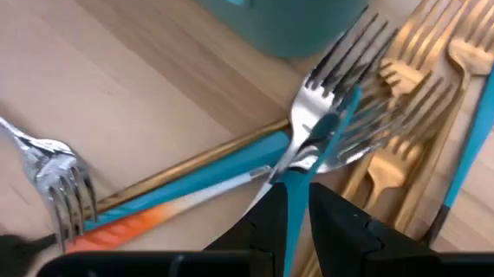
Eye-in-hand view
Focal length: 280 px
Within the frame, could more equal-width items be lined up side by side to the left of the gold utensil at (477, 42) than to its right? yes
Turn this photo upside down. Is the gold utensil at (477, 42) then to the left or right of the gripper? left
If you spun the picture half a turn, which of the gold utensil at (477, 42) or the silver fork at (55, 169) would sit lower in the frame? the gold utensil
